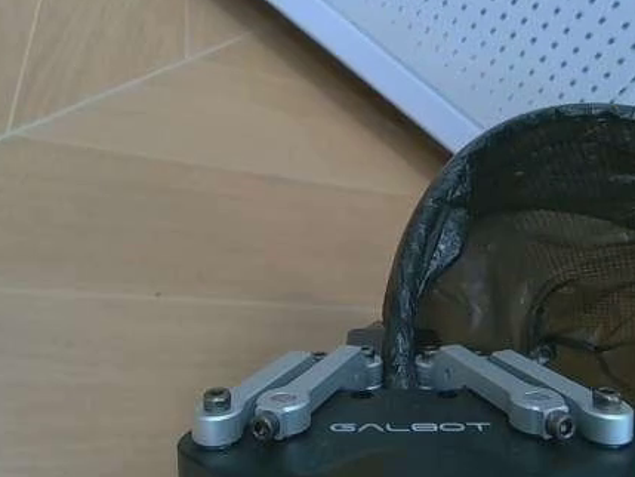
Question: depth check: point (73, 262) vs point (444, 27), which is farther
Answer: point (444, 27)

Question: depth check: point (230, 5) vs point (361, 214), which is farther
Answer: point (230, 5)

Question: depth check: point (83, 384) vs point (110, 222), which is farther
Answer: point (110, 222)

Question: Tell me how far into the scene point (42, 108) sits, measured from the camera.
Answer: 50.2 cm

